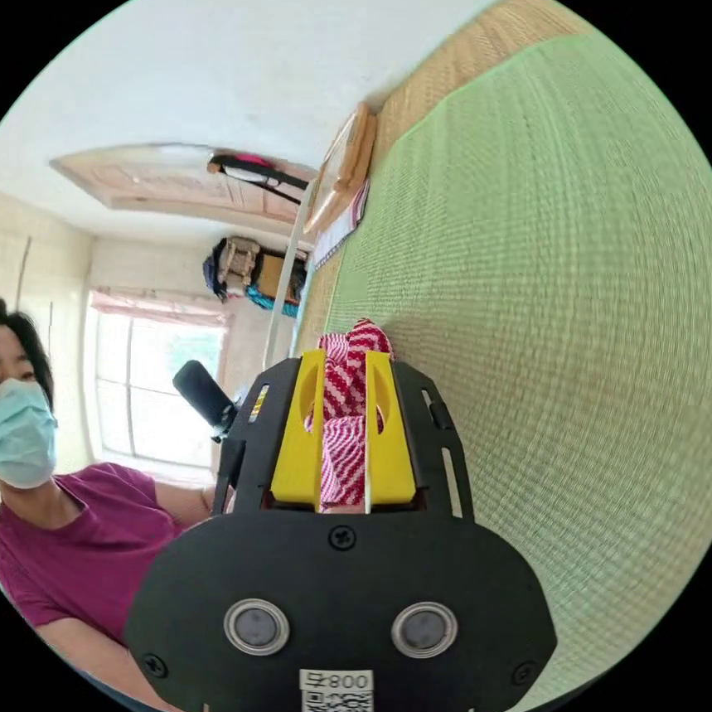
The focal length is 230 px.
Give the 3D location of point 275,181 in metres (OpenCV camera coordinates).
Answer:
(-0.332, -0.744, 0.792)

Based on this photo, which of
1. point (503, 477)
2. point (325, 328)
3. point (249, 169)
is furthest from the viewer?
point (249, 169)

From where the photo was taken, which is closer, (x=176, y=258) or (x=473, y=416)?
(x=473, y=416)

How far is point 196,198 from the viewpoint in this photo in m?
1.127

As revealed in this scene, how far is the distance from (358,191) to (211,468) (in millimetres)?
3588

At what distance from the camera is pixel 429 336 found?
0.747 ft

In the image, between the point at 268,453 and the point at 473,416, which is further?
the point at 473,416

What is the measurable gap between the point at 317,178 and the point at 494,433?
0.895 metres

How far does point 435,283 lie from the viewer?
8.97 inches

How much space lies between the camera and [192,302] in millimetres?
2100

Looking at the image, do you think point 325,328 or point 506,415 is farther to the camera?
point 325,328

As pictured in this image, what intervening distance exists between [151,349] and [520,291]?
3.287 meters

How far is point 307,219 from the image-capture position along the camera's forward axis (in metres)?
0.657

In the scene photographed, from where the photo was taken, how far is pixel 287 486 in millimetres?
60

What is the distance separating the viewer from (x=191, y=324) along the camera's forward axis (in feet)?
7.049

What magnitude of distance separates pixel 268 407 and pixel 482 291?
0.181 metres

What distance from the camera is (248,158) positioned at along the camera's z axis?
0.687m

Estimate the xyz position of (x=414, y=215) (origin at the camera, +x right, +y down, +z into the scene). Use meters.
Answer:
(0.079, -0.188, 0.276)

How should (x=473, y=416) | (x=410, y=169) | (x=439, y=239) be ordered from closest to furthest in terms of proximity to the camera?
(x=473, y=416), (x=439, y=239), (x=410, y=169)

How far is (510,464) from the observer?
0.130 m

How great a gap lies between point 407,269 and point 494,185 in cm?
14.4

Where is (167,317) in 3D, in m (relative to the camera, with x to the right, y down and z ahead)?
(-2.058, -0.436, 2.020)
